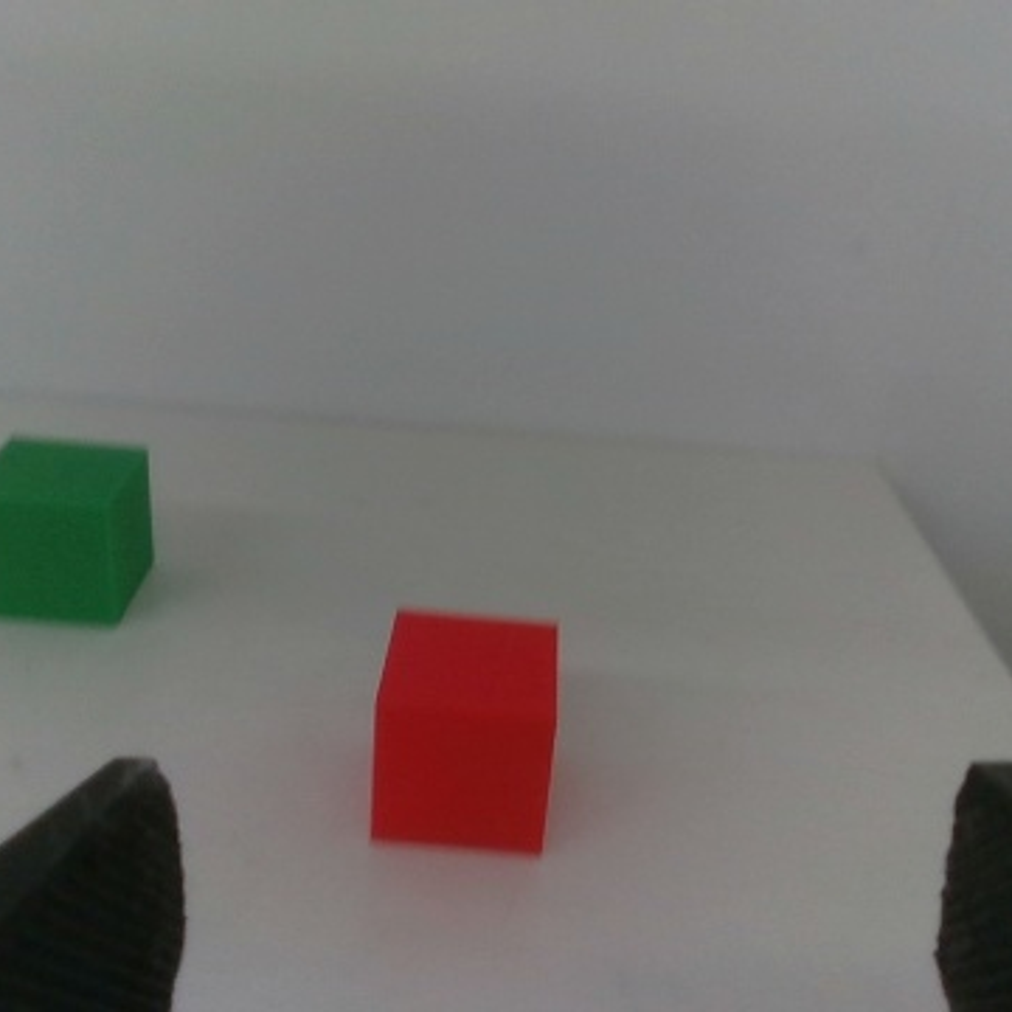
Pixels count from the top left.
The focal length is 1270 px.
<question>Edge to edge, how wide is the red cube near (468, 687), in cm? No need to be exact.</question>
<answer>5 cm</answer>
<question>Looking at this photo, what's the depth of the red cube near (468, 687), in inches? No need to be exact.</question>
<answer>14 in</answer>
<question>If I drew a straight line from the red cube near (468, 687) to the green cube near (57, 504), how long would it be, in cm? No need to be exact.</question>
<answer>18 cm</answer>
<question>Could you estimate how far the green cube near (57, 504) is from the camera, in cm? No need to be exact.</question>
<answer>44 cm</answer>
